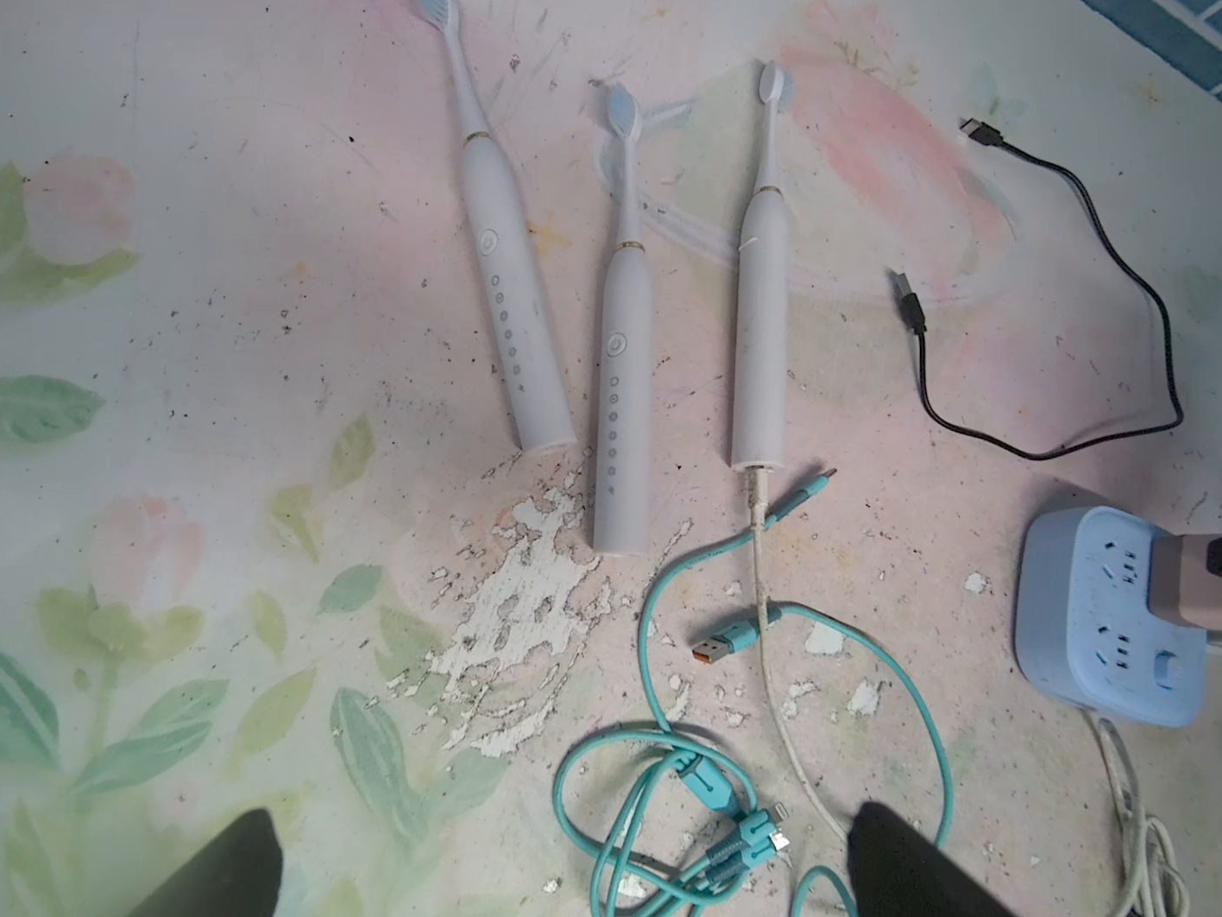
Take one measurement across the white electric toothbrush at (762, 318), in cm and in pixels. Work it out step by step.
Real size ≈ 20.8 cm
Opposite edges: (757, 467), (773, 61)
Size in the image = sqrt((773 - 757)^2 + (467 - 61)^2) = 406 px
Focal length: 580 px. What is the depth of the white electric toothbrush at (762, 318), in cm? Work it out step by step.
Distance = focal length * real size / size in the image = 580 * 20.8 / 406 = 29.7 cm
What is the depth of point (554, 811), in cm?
24.6
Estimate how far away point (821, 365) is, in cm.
30.8
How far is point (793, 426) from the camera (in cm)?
29.9
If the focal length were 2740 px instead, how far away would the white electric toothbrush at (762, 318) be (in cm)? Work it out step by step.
Distance = focal length * real size / size in the image = 2740 * 20.8 / 406 = 140.4 cm
